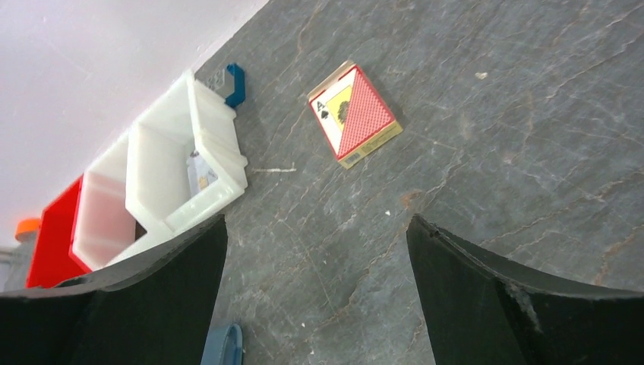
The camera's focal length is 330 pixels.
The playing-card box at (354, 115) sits 0.316 metres from the camera.
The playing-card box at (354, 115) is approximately 0.064 metres in width.
